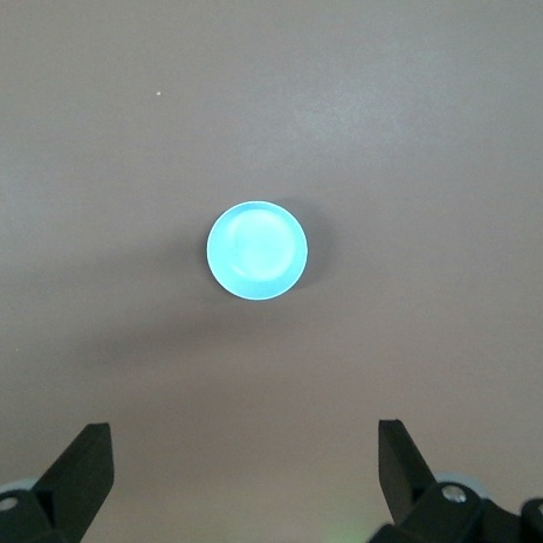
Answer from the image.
Question: Tell me whether the light blue round plastic bowl at (255, 241) is above or below the gripper axis in the wrist view, and how far. (in inches) Positive means up.
Answer: +1.5

Question: Tool tip moves 40in along its heading. Still short of the light blue round plastic bowl at (255, 241) afterwards? Write 1 for yes and 0 for no.
Answer: 0

